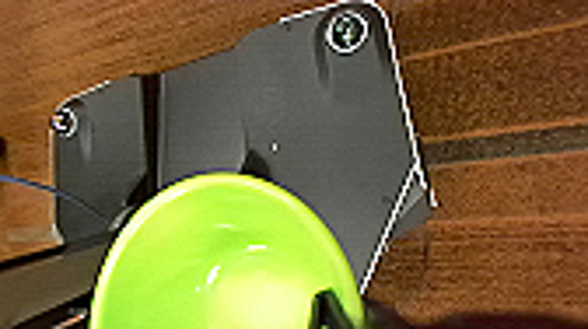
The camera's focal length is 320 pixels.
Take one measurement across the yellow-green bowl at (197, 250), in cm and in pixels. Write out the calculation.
Physical size ≈ 10.7 cm
Endpoints: (110, 250), (341, 250)
Apparent size = 341 − 110 = 231 px
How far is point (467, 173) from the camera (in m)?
0.639
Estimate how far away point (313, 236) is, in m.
0.145
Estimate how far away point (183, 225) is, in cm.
16.2
